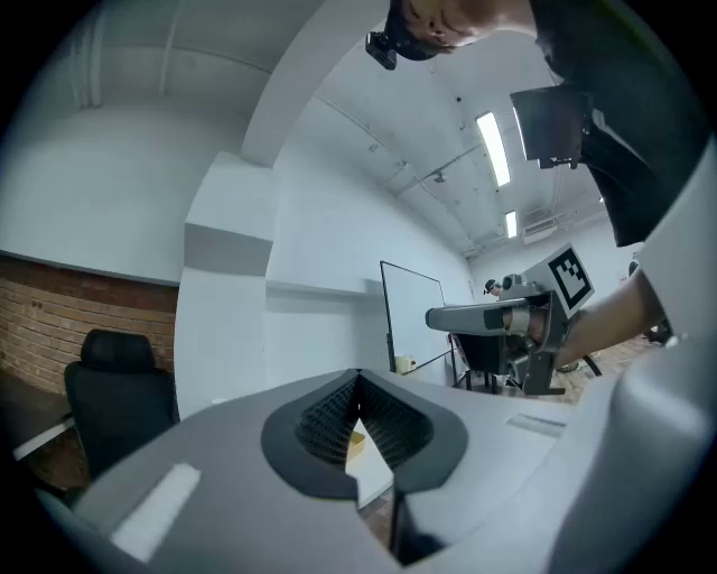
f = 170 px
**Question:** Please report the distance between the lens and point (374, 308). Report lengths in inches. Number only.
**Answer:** 61.7

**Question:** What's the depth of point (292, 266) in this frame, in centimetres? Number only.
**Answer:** 101.4

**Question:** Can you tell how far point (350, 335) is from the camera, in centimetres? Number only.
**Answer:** 131.0

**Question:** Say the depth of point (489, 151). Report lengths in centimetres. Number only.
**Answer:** 164.1

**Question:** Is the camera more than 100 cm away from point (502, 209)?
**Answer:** Yes.

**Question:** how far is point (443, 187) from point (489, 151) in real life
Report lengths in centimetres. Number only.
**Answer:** 87.9

